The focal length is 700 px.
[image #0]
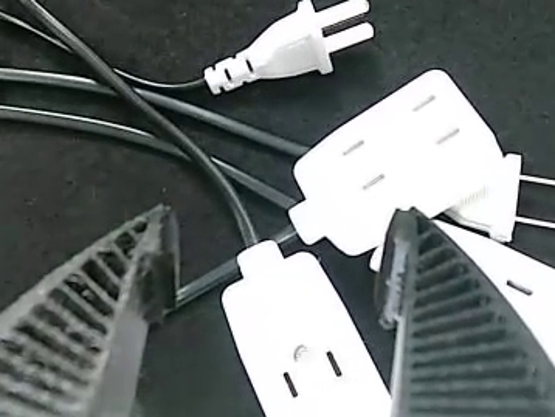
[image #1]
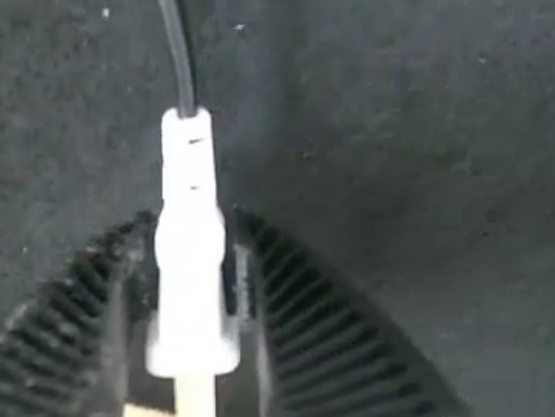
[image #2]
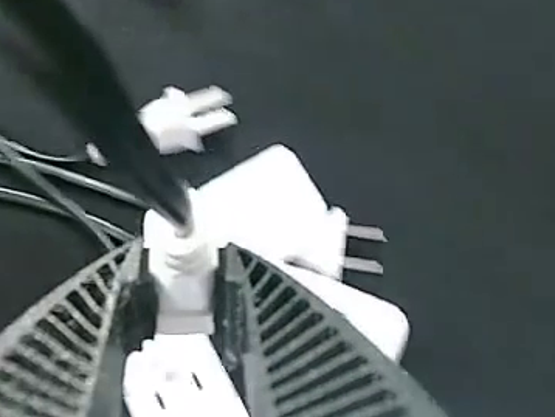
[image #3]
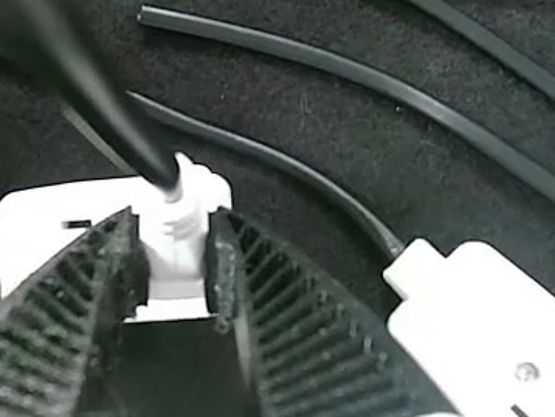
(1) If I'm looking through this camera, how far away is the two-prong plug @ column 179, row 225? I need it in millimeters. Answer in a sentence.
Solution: The image puts the two-prong plug @ column 179, row 225 at a depth of 125 mm.
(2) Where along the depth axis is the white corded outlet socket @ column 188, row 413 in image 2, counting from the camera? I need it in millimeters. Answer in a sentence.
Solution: The image puts the white corded outlet socket @ column 188, row 413 in image 2 at a depth of 207 mm.
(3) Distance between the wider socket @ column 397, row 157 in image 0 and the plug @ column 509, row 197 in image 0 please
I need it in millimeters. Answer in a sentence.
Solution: The vector from the wider socket @ column 397, row 157 in image 0 to the plug @ column 509, row 197 in image 0 has a length of 37 mm.
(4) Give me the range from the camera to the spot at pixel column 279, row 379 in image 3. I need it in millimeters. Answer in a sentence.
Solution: From the lens, the spot at pixel column 279, row 379 in image 3 is about 94 mm away.
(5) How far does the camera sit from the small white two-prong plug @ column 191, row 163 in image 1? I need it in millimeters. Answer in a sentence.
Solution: The camera sees the small white two-prong plug @ column 191, row 163 in image 1 at a depth of 116 mm.
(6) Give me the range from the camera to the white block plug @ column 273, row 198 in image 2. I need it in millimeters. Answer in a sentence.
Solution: Measured from the camera, the white block plug @ column 273, row 198 in image 2 is 230 mm away.
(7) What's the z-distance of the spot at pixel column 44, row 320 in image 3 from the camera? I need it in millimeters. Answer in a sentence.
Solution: The range from the camera to the spot at pixel column 44, row 320 in image 3 is 100 mm.
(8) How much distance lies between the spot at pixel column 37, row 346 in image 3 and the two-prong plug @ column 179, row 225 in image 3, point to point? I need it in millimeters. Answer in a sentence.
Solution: The vector from the spot at pixel column 37, row 346 in image 3 to the two-prong plug @ column 179, row 225 in image 3 has a length of 37 mm.
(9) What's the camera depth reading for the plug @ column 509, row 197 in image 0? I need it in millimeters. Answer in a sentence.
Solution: In camera coordinates, the plug @ column 509, row 197 in image 0 has a depth of 199 mm.
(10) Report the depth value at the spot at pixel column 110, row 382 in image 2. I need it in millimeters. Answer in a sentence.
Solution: As far as I can tell, the spot at pixel column 110, row 382 in image 2 is 101 mm from the camera.
